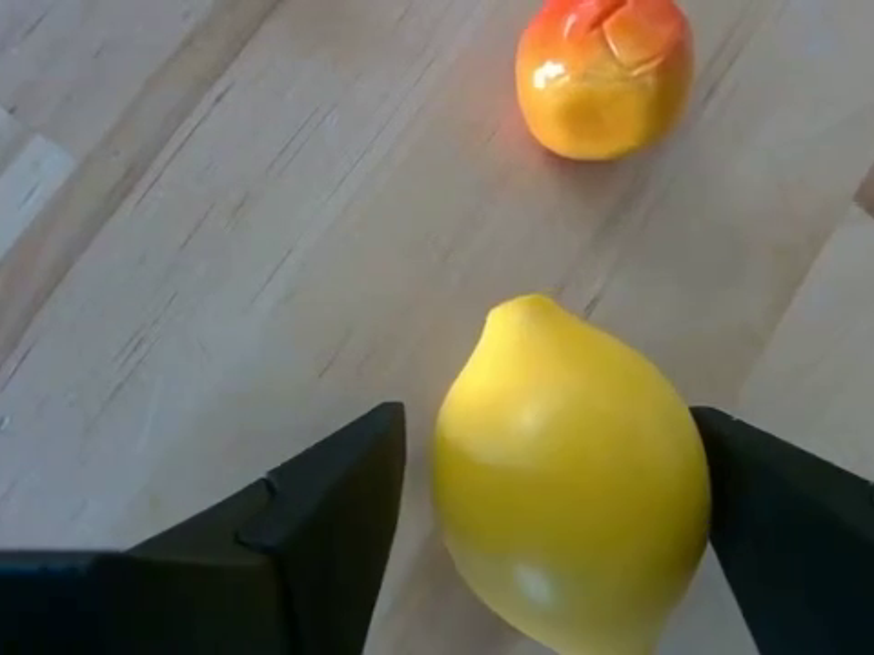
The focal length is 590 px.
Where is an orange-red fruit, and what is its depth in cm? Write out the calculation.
Position in the image: (605, 77)
Edges: (516, 80), (691, 80)
Span in pixels = 691 - 516 = 175 px
Physical span ≈ 3.1 cm
Depth = focal length · physical span / span in pixels = 590 · 3.1 / 175 = 10.5 cm
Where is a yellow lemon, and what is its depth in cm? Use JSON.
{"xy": [574, 477], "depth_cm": 8.3}
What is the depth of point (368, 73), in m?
0.118
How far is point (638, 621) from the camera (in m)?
0.087
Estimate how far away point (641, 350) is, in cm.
12.4
